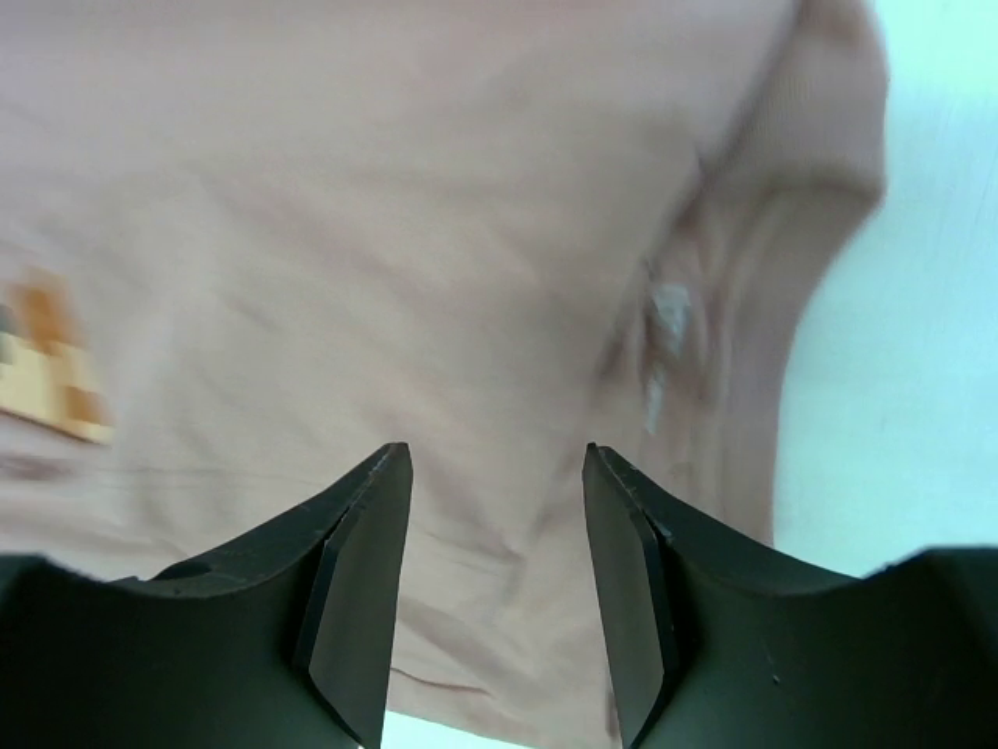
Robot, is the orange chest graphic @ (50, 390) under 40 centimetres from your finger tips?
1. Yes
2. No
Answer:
1. Yes
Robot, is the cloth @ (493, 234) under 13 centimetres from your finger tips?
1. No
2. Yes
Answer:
2. Yes
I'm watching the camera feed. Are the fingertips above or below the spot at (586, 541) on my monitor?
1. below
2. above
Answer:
2. above
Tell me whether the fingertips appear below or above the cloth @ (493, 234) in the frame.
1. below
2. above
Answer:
1. below
